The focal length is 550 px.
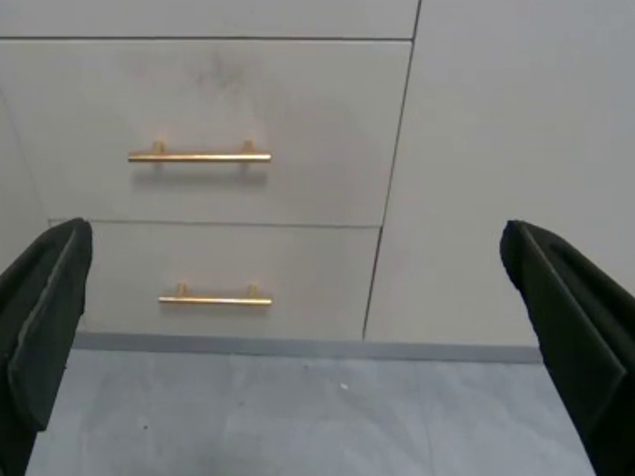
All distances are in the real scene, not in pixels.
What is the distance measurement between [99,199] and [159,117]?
14.5 centimetres

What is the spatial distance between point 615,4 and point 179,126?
0.421 metres

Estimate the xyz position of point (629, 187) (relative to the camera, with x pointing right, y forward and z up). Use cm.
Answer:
(35.1, 66.2, 5.7)

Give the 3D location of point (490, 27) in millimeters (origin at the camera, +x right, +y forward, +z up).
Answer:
(156, 523, 192)

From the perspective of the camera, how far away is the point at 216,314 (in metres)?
0.797

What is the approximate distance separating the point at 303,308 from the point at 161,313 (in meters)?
0.210

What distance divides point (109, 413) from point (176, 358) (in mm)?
131

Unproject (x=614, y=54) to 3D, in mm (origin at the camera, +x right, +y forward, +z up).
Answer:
(276, 547, 172)

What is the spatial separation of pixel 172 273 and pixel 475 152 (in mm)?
408

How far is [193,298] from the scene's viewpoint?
0.750m

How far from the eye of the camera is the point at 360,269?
737 millimetres

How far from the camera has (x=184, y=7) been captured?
49.2cm

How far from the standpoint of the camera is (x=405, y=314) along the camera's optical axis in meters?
0.805

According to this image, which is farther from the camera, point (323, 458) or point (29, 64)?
point (323, 458)

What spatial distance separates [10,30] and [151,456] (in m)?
0.562

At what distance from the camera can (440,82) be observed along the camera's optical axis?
556 mm

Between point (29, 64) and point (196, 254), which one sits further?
point (196, 254)

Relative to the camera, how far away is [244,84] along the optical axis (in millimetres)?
546

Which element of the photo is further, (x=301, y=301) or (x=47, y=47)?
(x=301, y=301)

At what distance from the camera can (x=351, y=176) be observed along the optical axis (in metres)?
0.631

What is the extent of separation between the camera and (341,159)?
0.614 meters
